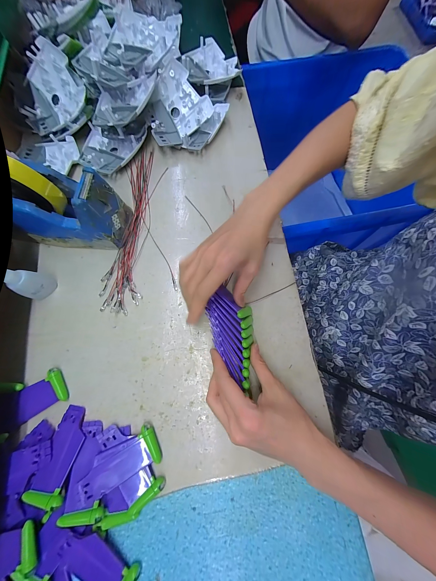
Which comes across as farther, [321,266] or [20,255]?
[321,266]

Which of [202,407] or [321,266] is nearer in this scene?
[202,407]

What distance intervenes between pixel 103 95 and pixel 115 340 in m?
0.394

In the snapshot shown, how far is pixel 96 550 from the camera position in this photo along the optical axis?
211 millimetres

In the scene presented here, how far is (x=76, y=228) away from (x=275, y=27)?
2.519 ft

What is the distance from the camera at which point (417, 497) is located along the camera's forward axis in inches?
7.27

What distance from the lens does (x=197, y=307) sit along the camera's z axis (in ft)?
0.756

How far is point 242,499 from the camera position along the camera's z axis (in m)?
0.231

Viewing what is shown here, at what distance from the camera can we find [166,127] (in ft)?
1.136

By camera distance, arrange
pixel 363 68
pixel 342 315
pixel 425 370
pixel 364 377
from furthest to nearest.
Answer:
pixel 363 68 → pixel 342 315 → pixel 364 377 → pixel 425 370

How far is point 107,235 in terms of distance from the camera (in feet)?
0.917

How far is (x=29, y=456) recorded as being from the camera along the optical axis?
0.223 m

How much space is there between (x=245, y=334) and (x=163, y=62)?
440 mm

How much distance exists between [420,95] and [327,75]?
515 mm

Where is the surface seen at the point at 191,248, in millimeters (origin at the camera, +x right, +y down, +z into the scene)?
(-41, -66, 317)

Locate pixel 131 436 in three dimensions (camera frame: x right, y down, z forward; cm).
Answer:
(-10.5, 17.7, 24.3)

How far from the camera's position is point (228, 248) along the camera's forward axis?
212 millimetres

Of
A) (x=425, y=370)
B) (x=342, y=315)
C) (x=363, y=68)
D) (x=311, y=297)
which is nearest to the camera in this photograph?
(x=425, y=370)

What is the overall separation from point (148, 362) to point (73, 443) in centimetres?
11.5

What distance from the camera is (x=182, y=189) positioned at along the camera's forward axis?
345 millimetres

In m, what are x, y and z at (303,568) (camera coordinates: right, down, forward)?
(0.091, 0.297, 0.214)

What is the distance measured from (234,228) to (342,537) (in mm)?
363

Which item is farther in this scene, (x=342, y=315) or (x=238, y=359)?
(x=342, y=315)
